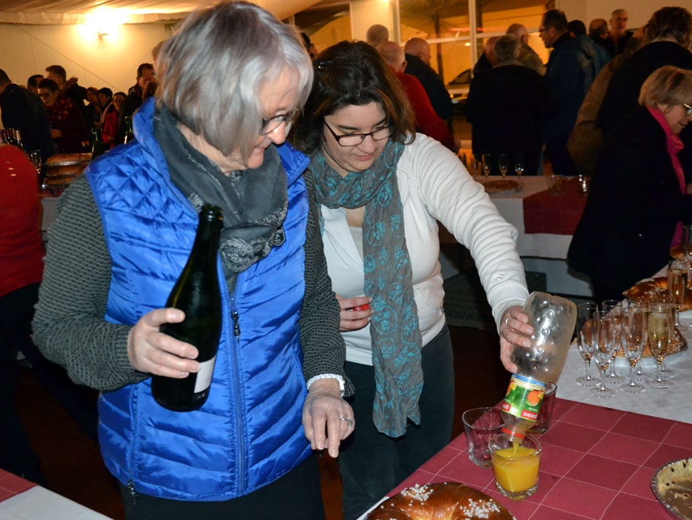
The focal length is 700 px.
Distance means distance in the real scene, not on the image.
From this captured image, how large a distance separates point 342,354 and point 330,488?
1.39 m

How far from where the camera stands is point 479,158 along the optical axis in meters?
4.98

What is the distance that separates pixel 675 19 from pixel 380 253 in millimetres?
3079

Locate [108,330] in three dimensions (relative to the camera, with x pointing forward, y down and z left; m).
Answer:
(1.14, 0.11, 0.39)

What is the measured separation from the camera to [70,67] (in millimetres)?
12551

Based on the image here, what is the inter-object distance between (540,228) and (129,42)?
1157 cm

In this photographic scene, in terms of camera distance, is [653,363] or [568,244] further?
[568,244]

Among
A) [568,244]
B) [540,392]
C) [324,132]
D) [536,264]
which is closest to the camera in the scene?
[540,392]

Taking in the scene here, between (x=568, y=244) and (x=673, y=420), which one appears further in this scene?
(x=568, y=244)

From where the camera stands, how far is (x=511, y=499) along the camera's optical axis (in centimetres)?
117

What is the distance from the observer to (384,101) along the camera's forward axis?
1.62 metres

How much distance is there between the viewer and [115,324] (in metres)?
1.16

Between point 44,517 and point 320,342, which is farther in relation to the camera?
point 320,342

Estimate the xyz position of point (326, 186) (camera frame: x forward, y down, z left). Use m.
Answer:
(1.77, -0.18, 0.05)

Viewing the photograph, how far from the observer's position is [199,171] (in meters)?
1.15

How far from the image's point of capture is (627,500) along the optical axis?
1.13 metres

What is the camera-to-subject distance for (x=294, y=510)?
141cm

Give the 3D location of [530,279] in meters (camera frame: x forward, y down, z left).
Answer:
(4.22, 0.11, -1.10)

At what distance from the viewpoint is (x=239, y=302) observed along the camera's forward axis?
47.8 inches

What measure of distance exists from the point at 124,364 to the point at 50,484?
7.31ft

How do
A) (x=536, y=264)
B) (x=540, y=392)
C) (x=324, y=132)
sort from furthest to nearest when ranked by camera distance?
(x=536, y=264) > (x=324, y=132) > (x=540, y=392)

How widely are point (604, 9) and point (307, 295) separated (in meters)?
9.83

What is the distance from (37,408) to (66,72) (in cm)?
1024
